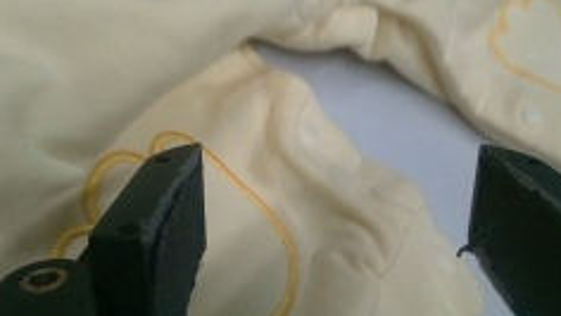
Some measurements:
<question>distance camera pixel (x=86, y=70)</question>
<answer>Roughly 140 millimetres from the viewpoint.</answer>
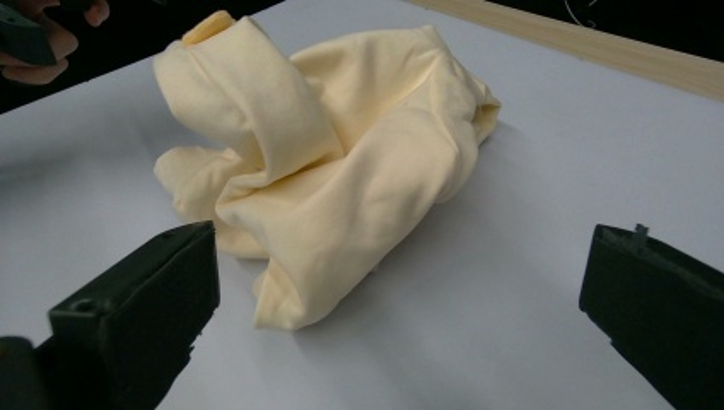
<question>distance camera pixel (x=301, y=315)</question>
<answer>Roughly 170 millimetres from the viewpoint.</answer>
